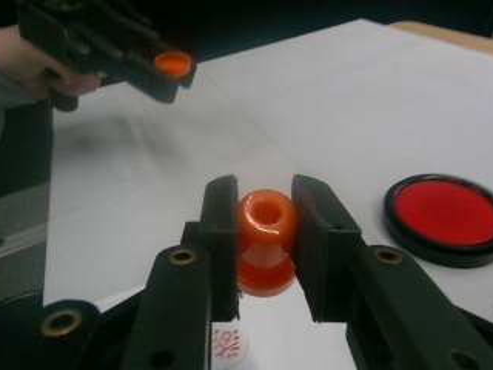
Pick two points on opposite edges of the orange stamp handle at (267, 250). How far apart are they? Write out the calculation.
Physical size: about 3.0 cm
Endpoints: (266, 296), (269, 190)
Size in the image = sqrt((269 - 266)^2 + (296 - 190)^2) = 106 px
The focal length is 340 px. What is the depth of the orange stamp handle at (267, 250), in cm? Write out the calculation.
Depth = focal length * physical size / size in the image = 340 * 3.0 / 106 = 9.6 cm
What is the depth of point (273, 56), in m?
0.464
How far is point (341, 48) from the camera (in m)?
0.456
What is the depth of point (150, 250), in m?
0.223
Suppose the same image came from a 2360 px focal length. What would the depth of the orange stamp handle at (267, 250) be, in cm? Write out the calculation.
Depth = focal length * physical size / size in the image = 2360 * 3.0 / 106 = 66.8 cm
